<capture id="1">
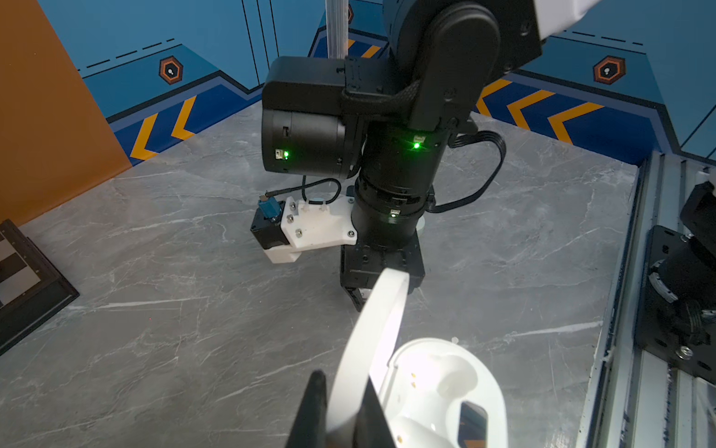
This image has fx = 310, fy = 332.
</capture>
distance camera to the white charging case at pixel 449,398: 4.2 in
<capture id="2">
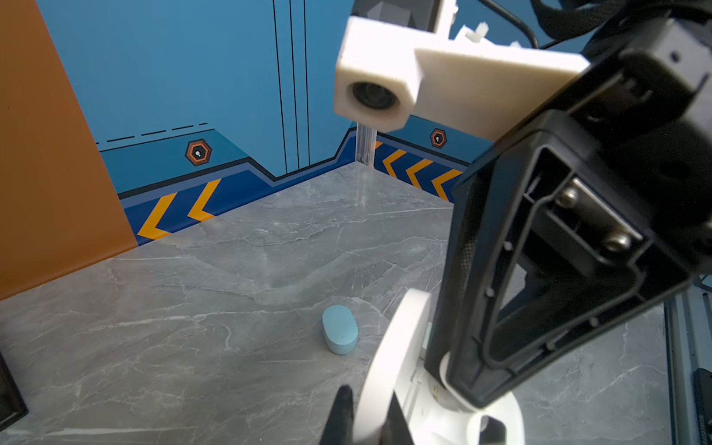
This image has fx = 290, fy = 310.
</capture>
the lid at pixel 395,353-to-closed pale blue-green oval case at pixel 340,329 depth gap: 10.9 in
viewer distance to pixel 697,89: 2.9 in
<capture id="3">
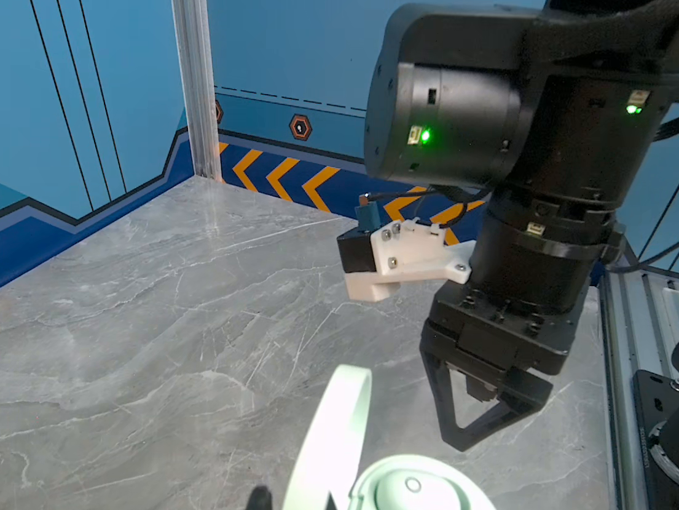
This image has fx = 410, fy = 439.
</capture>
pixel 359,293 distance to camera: 11.6 in
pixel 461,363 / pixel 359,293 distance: 3.4 in
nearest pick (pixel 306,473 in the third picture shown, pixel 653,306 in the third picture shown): Pixel 306,473 in the third picture shown
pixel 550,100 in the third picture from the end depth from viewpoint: 25.1 in
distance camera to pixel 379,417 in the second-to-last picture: 3.0 in
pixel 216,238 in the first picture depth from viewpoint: 17.0 in
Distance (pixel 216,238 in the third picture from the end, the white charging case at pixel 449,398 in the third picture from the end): 15.8 in
